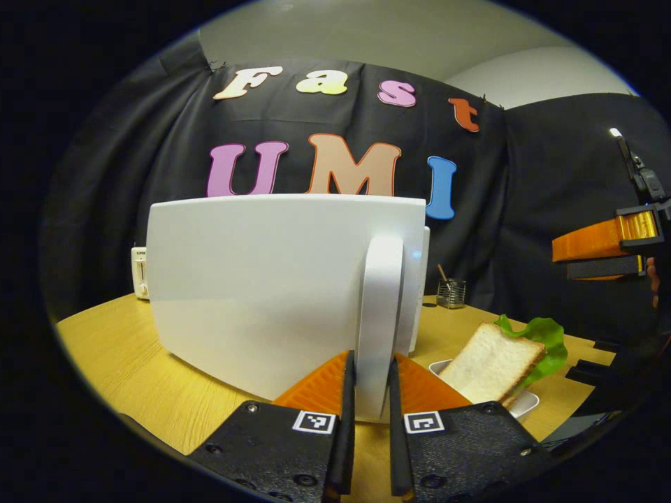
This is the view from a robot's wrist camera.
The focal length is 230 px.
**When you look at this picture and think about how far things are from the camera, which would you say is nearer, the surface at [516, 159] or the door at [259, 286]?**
door at [259, 286]

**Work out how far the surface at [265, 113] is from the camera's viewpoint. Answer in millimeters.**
706

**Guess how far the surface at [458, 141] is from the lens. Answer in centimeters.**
78.1

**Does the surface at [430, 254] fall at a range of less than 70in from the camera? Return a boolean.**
true

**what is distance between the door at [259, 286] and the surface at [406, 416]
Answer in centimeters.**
12.6

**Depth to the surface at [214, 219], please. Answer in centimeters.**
15.3

